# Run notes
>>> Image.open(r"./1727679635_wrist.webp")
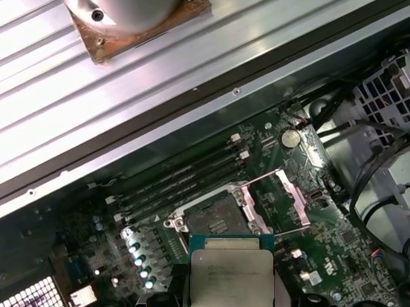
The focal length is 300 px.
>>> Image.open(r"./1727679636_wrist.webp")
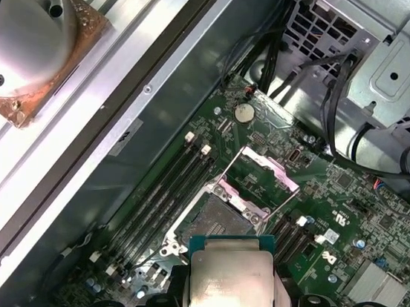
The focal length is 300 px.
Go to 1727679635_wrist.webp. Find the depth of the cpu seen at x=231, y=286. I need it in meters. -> I'd estimate 0.147 m.
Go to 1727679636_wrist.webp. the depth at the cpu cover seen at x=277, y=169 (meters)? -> Looks like 0.295 m.
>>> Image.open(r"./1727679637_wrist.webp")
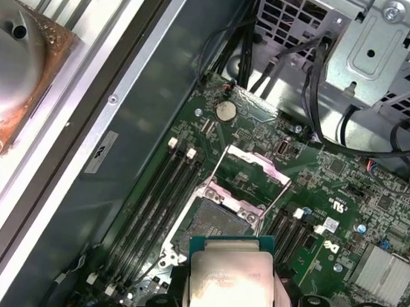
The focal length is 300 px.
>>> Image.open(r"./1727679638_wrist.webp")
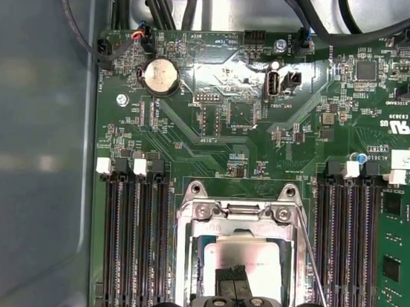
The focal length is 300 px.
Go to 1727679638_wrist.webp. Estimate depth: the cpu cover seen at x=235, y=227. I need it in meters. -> Somewhere near 0.167 m.
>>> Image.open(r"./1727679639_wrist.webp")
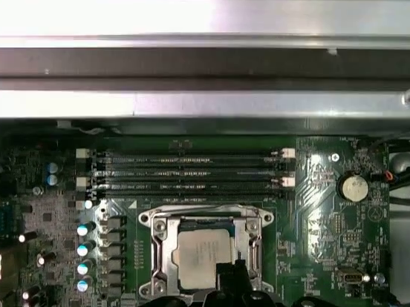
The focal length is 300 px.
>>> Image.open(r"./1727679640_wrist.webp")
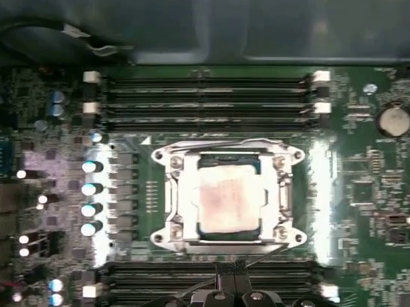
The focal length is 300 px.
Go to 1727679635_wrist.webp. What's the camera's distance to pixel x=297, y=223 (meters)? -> About 0.313 m.
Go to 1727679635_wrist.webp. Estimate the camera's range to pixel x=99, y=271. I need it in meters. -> Somewhere near 0.312 m.
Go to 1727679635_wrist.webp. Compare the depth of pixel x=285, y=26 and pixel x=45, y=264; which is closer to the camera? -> The nearer one is pixel x=45, y=264.
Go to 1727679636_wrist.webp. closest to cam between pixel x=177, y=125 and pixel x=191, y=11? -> That would be pixel x=191, y=11.
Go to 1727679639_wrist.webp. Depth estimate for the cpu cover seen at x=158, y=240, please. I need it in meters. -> About 0.220 m.
